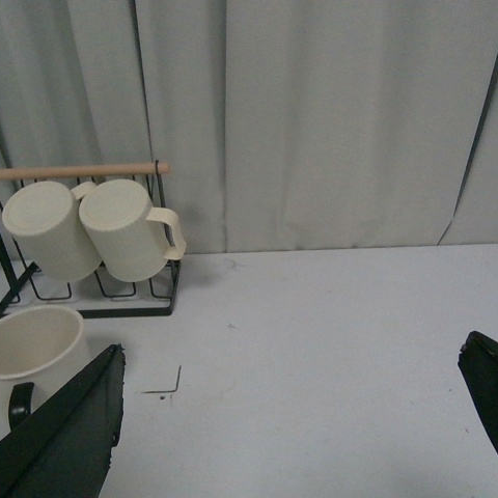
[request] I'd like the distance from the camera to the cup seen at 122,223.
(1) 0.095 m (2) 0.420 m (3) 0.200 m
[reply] 2
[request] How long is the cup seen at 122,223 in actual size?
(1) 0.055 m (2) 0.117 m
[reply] 2
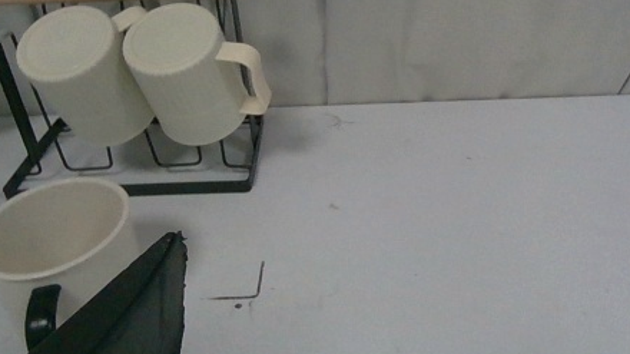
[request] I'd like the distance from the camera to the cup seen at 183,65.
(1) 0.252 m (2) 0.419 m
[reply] 2
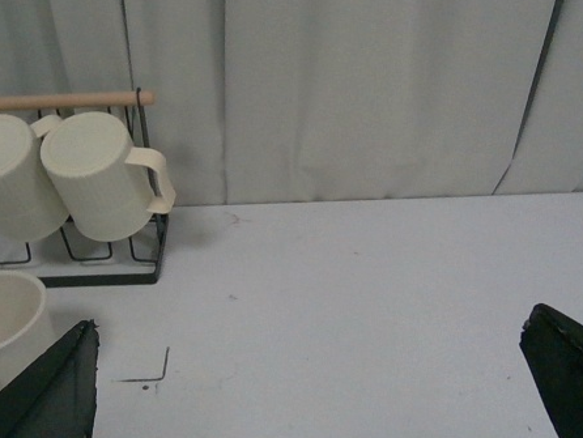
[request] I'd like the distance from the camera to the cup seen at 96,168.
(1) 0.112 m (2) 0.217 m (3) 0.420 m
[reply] 3
